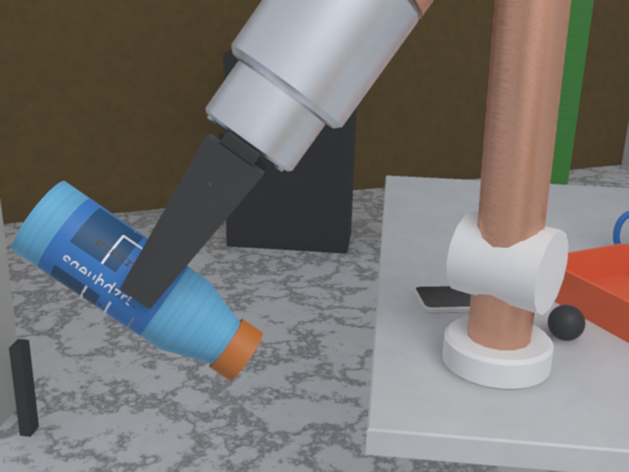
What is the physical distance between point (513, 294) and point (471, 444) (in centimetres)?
15.4

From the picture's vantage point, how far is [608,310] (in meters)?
0.910

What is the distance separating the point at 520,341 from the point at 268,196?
272.4 centimetres

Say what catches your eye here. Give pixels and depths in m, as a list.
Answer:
- bottle (104, 263): 0.359 m

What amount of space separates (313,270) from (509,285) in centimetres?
257.8

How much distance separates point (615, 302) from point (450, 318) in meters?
0.196

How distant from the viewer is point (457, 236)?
781mm

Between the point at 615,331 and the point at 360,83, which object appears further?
the point at 615,331

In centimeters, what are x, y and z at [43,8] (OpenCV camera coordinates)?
(-128.3, -107.8, 355.9)

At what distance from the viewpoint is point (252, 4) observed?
393.8cm

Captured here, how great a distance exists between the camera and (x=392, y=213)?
52.74 inches

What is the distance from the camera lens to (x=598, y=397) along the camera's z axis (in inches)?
30.36

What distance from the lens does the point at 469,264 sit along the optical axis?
2.524 ft

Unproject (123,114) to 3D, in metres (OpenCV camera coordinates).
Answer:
(-0.983, -0.624, 3.859)

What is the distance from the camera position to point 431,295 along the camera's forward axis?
984 mm

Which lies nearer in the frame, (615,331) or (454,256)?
(454,256)

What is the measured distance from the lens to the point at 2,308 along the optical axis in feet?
6.924

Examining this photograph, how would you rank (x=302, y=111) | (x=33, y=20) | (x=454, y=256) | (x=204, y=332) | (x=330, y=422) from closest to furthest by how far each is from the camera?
(x=302, y=111), (x=204, y=332), (x=454, y=256), (x=330, y=422), (x=33, y=20)
